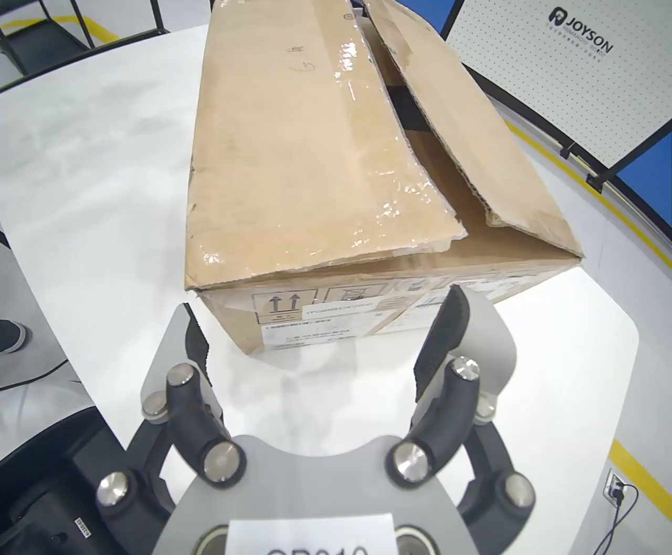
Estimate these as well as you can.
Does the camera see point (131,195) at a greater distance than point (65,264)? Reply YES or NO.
YES

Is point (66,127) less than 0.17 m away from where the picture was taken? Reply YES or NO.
NO

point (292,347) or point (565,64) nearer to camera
point (292,347)

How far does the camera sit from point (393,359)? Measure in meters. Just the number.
0.278

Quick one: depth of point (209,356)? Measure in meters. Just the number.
0.242

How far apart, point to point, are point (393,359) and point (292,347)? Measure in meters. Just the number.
0.110

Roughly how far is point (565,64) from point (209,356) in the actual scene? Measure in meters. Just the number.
2.463

